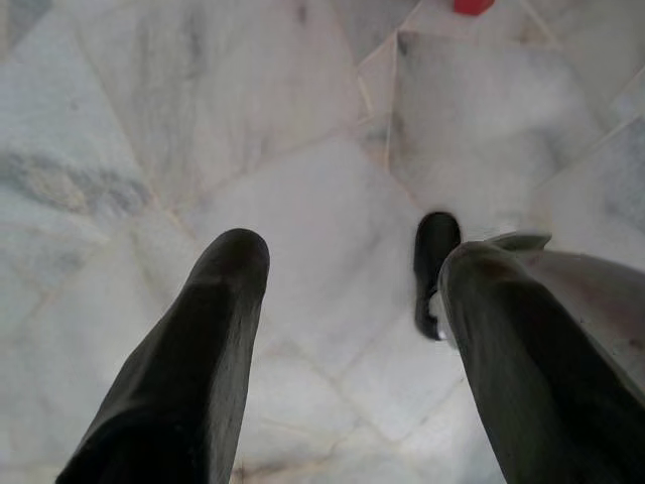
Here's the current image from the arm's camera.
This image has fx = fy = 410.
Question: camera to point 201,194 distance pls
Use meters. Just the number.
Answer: 0.655

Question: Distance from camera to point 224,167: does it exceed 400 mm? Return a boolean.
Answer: true

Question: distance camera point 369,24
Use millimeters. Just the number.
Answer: 623

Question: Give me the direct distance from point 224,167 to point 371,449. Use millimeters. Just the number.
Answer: 513

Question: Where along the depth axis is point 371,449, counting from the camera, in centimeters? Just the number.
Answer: 66.7

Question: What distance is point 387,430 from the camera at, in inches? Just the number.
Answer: 26.1

